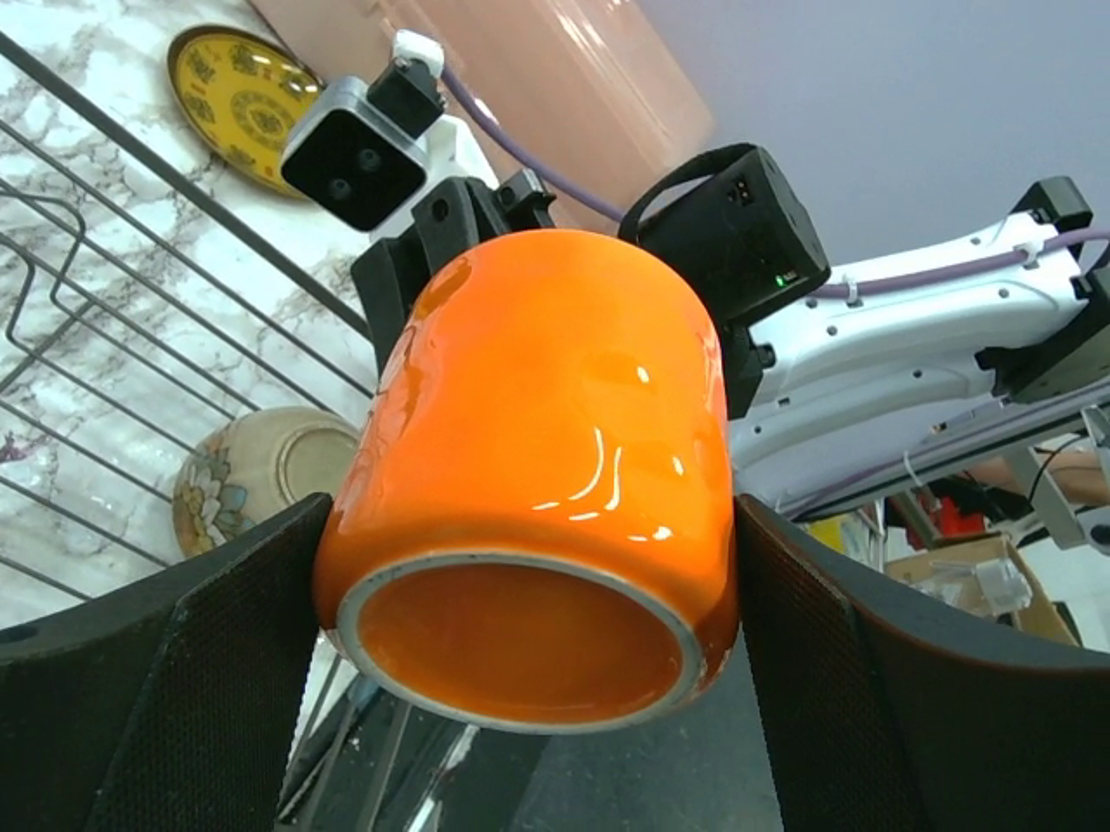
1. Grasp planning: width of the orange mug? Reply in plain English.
Close to 76 millimetres.
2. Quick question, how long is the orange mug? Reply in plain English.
110 millimetres end to end.
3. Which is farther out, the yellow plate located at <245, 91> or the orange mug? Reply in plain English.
the yellow plate
